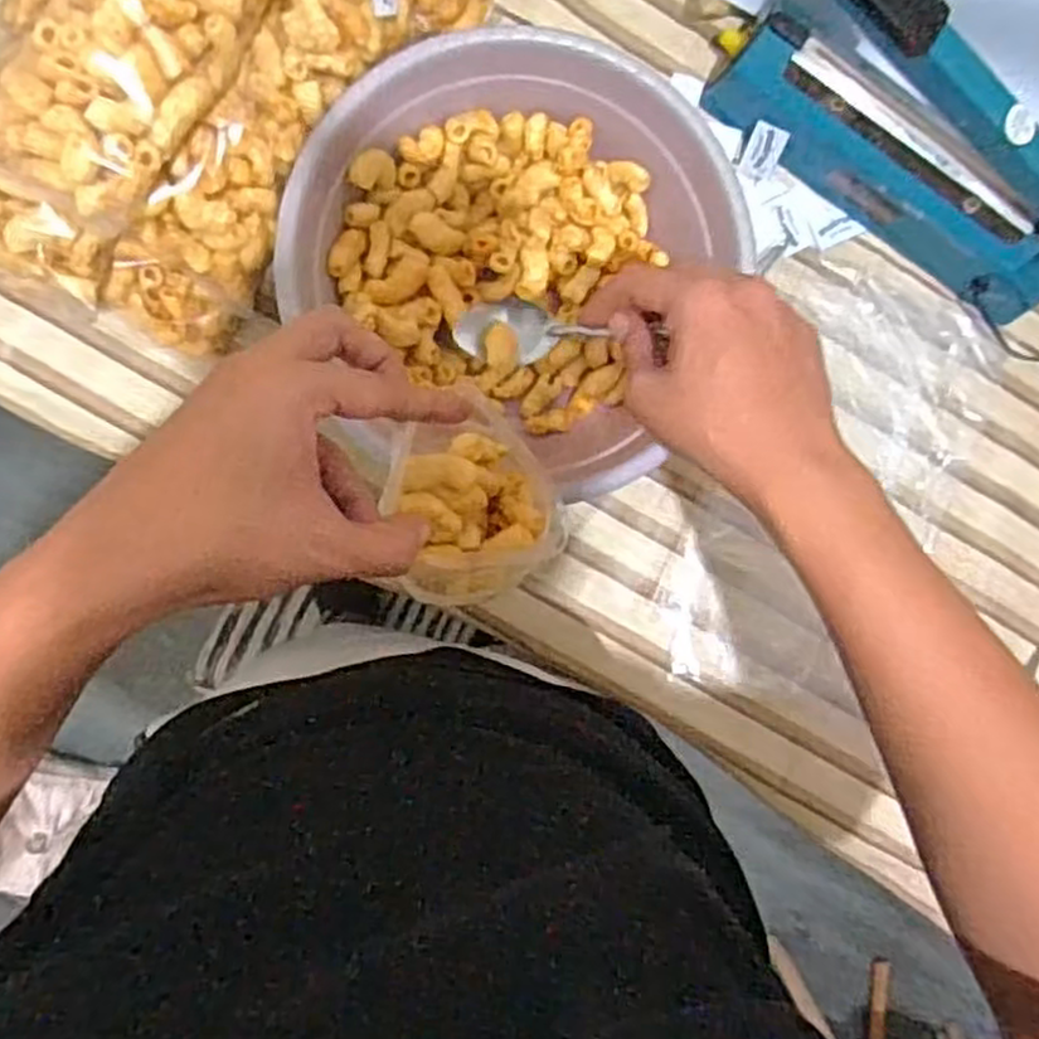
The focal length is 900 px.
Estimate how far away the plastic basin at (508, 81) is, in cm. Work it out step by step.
Endpoints: (280, 208), (667, 455)
Actual span ≈ 31.5 cm
Span in the image = √((667 - 280)² + (455 - 208)²) = 459 px
Depth = focal length × actual span / span in the image = 900 × 31.5 / 459 = 61.8 cm
